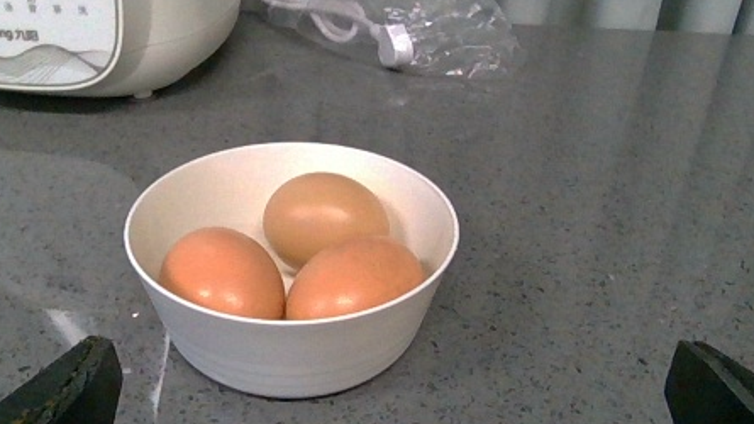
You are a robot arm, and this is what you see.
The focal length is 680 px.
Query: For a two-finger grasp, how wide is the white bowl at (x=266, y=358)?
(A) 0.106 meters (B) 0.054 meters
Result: A
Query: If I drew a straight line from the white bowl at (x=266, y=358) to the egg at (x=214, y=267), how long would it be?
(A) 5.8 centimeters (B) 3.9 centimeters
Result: B
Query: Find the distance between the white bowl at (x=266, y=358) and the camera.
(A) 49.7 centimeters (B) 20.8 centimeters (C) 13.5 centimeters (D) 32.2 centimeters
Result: B
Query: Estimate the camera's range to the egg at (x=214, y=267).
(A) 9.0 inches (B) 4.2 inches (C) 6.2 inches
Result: A
